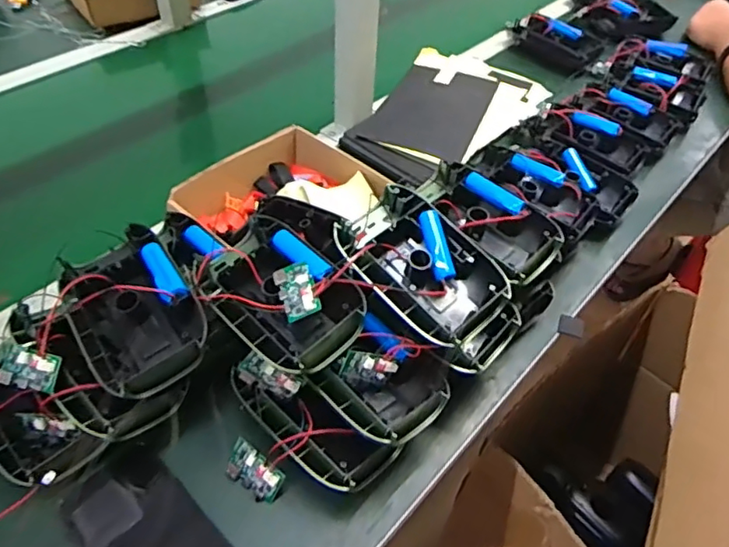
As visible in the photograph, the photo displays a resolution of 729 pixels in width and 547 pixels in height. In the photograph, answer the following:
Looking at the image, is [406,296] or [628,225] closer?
[406,296]

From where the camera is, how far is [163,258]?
0.53m

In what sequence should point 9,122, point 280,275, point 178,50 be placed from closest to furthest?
point 280,275 → point 9,122 → point 178,50

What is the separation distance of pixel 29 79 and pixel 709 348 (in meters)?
1.03

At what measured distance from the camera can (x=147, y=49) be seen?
3.451 feet

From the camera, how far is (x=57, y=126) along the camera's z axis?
1000 millimetres

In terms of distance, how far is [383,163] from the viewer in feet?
2.71

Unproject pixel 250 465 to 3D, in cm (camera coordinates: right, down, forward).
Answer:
(-9.7, 16.4, 50.4)

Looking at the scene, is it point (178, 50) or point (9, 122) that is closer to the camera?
point (9, 122)

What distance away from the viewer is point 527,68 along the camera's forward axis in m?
1.00

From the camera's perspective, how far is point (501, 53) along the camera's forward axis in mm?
1018

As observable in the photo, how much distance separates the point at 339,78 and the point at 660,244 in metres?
1.04

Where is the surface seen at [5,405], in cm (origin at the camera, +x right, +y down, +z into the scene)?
(-30.1, 11.1, 50.2)

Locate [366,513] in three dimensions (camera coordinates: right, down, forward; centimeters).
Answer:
(0.2, 20.4, 49.9)

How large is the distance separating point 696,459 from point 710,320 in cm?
19.1

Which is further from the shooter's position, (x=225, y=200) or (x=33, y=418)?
(x=225, y=200)

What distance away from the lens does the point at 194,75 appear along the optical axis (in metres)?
1.13

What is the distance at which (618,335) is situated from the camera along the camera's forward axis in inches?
43.06

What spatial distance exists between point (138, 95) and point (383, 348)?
824mm

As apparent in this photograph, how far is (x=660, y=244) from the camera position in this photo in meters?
1.46

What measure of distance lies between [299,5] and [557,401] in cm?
93.0

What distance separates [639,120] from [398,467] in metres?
0.68

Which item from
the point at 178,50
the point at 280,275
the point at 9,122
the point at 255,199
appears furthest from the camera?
the point at 178,50
